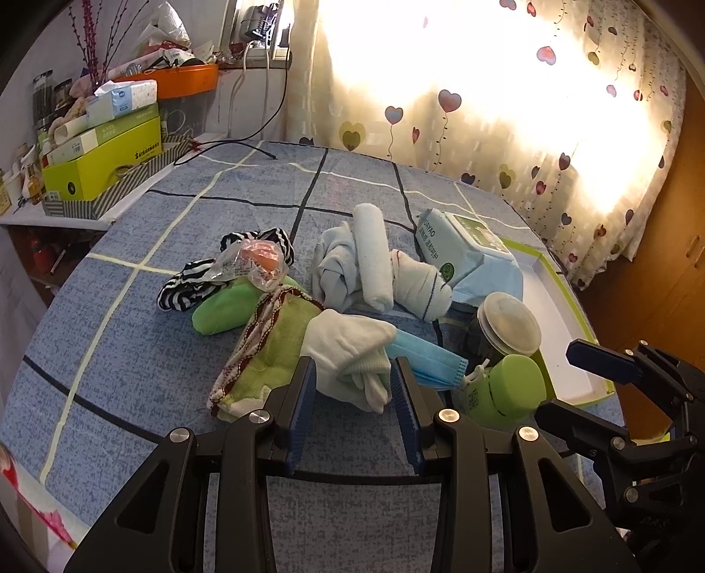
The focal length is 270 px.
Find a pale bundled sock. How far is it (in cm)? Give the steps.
Position in the image: (422, 291)
Endpoints: (391, 267), (448, 308)
Apparent size = √((448 - 391)² + (308 - 267)²) = 70 px
Physical size ≈ 6.7 cm
Distance = focal length × physical size / apparent size = 270 × 6.7 / 70 = 25.8 cm
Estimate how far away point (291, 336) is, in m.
0.188
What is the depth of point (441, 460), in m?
0.064
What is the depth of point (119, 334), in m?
0.176
